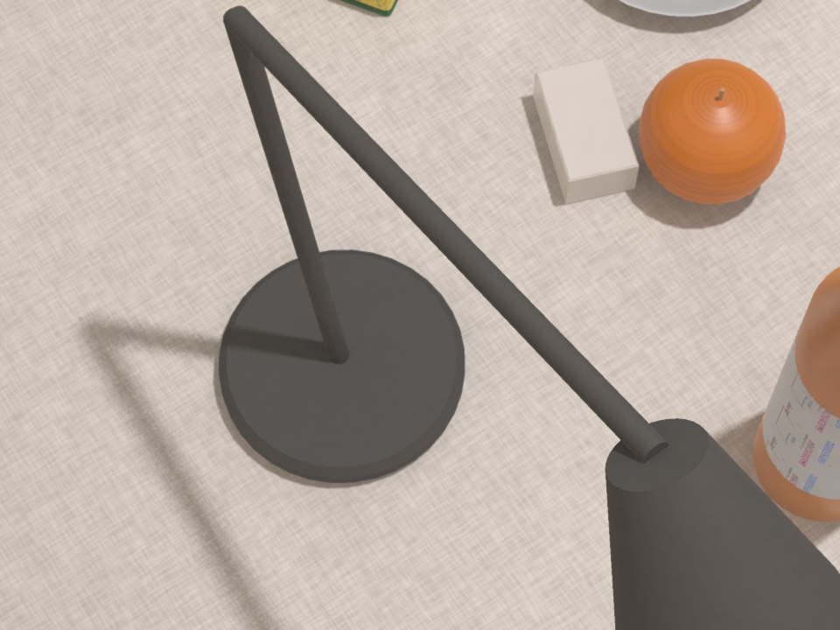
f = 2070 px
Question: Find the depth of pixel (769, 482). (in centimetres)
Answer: 113.7

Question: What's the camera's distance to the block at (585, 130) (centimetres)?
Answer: 120.6

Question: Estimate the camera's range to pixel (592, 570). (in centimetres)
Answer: 113.3

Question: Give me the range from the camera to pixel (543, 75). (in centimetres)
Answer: 122.1

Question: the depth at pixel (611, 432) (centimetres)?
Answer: 116.5

